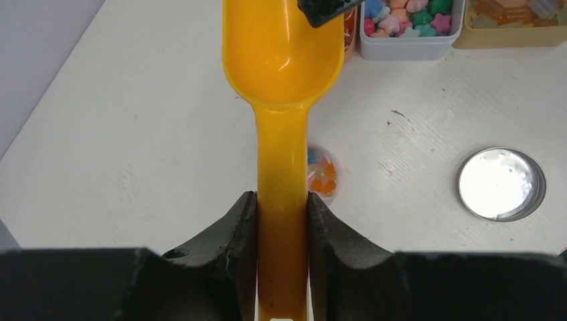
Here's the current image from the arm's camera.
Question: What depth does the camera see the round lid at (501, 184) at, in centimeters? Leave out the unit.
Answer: 32.7

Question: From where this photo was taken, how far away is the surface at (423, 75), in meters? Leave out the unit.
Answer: 0.349

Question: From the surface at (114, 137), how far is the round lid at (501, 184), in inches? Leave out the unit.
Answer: 21.8

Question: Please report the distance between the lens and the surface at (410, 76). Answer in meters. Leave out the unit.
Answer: 0.353

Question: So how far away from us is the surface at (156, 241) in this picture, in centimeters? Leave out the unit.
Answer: 45.7

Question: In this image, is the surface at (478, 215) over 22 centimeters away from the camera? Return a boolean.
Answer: true

